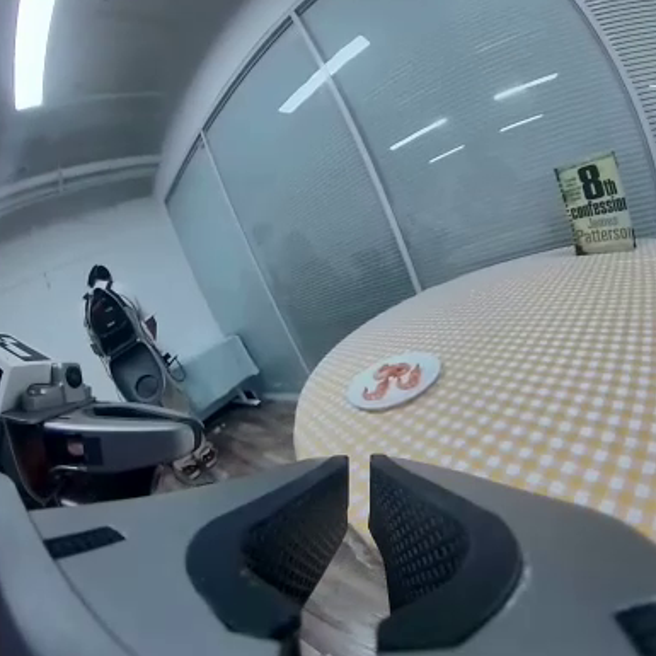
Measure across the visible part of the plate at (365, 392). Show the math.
Physical size ≈ 15.1 cm
Edges: (350, 401), (440, 361)
Apparent size = √((440 - 350)² + (401 - 361)²) = 98 px
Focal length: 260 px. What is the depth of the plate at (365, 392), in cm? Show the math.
Distance = focal length · physical size / apparent size = 260 · 15.1 / 98 = 40.1 cm
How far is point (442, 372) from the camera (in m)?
0.371
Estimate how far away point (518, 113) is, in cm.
67.3
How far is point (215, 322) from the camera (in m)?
2.505
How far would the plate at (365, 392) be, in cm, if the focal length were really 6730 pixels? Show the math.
Distance = focal length · physical size / apparent size = 6730 · 15.1 / 98 = 1037.0 cm
